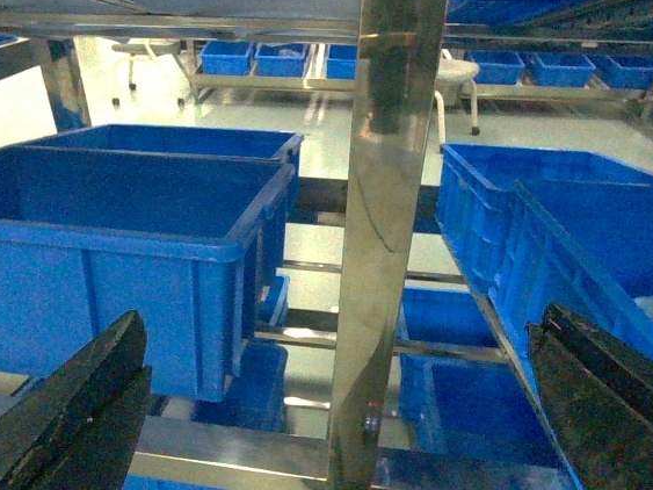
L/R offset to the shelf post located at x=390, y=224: Right: 0.04 m
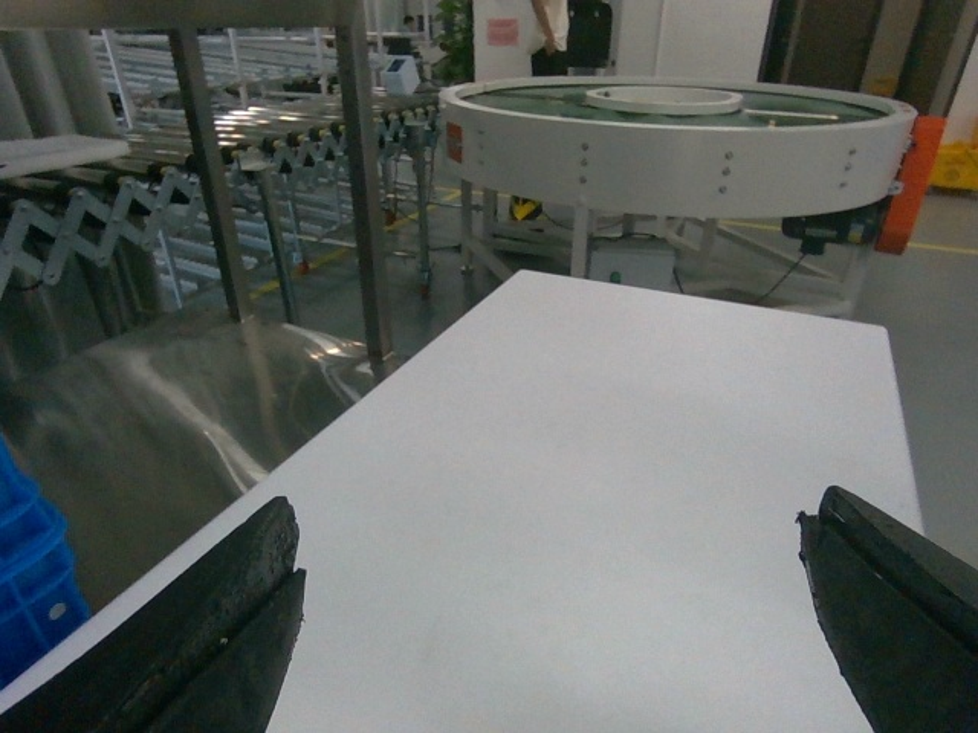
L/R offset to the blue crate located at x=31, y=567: Left: 0.30 m
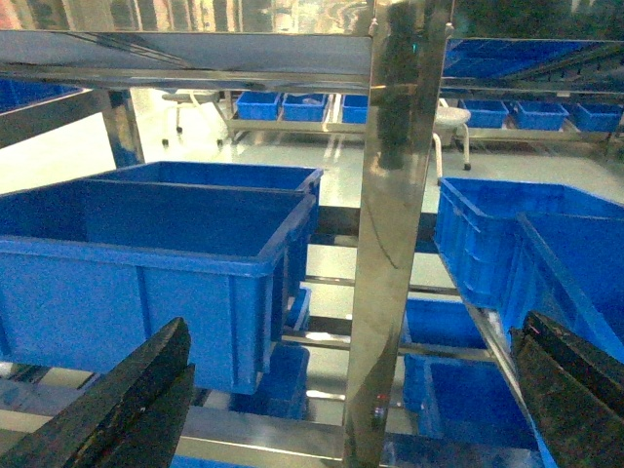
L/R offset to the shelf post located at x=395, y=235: Right: 0.04 m
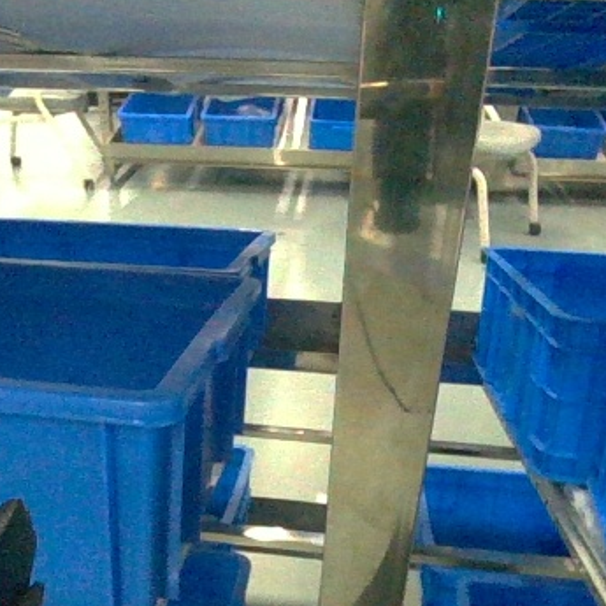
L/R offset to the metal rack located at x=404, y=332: Right: 0.04 m
